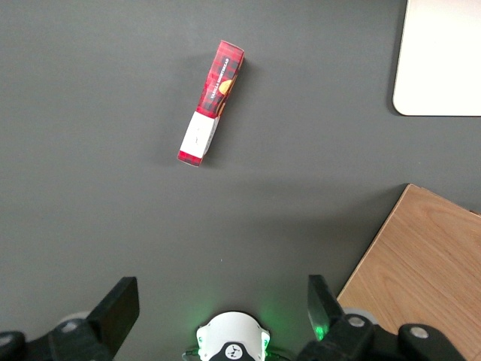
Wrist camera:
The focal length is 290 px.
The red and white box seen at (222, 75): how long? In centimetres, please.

21.5

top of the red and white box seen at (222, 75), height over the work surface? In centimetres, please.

8.9

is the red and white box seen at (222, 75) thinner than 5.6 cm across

Yes

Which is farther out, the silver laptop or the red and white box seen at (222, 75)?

silver laptop

